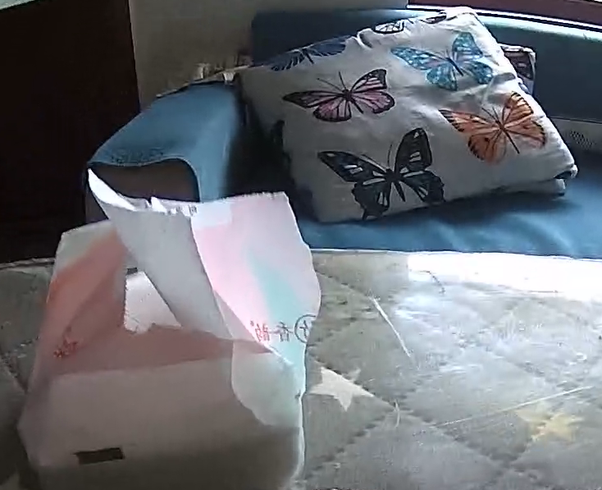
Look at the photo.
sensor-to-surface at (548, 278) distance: 32 cm.
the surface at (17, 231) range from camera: 197 cm.
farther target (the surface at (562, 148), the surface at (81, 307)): The surface at (562, 148).
